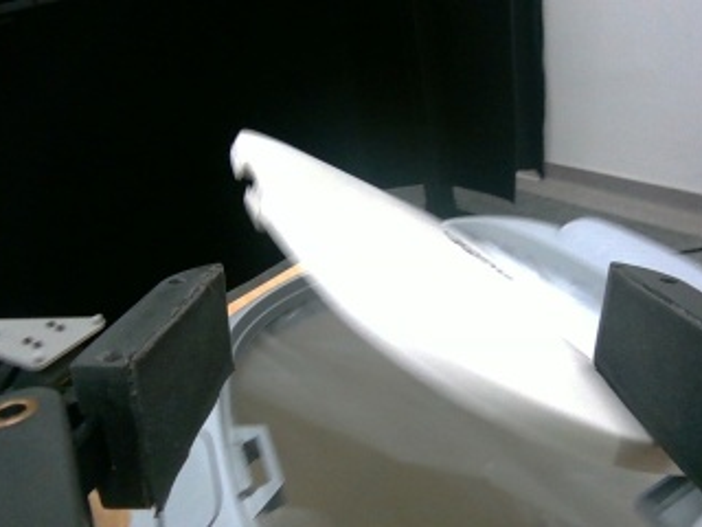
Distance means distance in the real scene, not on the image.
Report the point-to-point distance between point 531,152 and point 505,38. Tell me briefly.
approx 0.6 meters
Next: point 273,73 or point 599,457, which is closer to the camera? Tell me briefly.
That would be point 599,457.
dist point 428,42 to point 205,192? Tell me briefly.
I get 0.8 meters.
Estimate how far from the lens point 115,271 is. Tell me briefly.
The depth is 1.2 meters.
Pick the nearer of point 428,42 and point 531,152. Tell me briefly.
Point 428,42 is closest.
